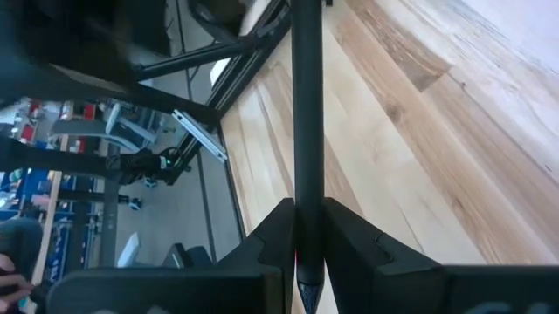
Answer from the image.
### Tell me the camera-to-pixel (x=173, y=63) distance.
Its depth is about 20.9 inches.

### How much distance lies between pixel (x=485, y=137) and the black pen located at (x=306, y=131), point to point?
~9.9 inches

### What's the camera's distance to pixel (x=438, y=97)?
11.8 inches, roughly.

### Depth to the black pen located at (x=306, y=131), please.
3.5 inches.

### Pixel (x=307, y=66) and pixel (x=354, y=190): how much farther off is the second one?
10.7 inches farther.

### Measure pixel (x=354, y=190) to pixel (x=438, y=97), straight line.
It's about 5.6 inches.

